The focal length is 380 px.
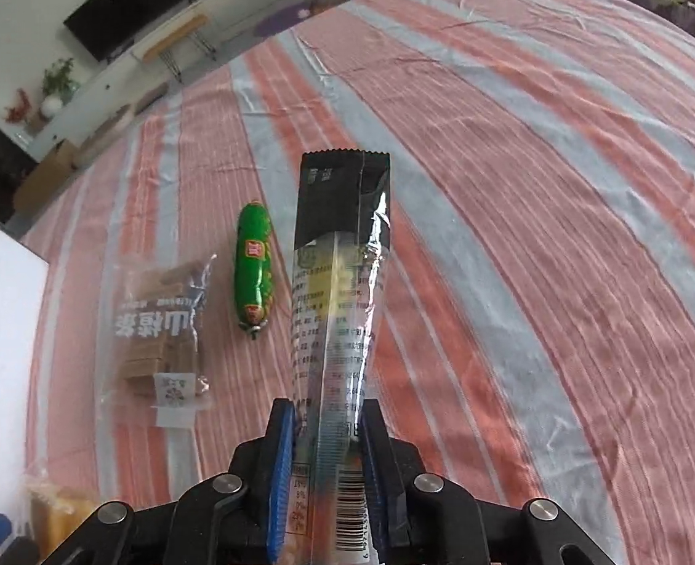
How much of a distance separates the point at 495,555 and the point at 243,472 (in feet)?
0.20

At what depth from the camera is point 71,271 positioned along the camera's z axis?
357 millimetres

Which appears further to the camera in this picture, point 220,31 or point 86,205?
point 220,31

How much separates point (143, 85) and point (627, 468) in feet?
9.82

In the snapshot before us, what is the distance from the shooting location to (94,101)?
2106 millimetres

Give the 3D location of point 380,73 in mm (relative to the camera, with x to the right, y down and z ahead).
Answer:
(33, -196, 317)

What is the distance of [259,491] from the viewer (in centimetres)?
7.3

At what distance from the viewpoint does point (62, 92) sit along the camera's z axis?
6.621 feet

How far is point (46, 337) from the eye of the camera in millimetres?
317

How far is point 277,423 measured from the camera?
0.320 feet

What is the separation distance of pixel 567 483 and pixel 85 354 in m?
0.36

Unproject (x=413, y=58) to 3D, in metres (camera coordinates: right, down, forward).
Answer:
(0.066, -0.215, 0.315)

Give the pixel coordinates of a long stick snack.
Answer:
[338,299]

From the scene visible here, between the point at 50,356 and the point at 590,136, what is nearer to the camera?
the point at 590,136

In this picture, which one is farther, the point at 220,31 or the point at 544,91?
the point at 220,31

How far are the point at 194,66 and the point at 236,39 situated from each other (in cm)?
34.0

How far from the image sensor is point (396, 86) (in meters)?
0.30

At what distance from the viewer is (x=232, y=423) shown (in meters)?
0.19

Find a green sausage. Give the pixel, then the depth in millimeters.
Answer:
(253, 275), 215 millimeters
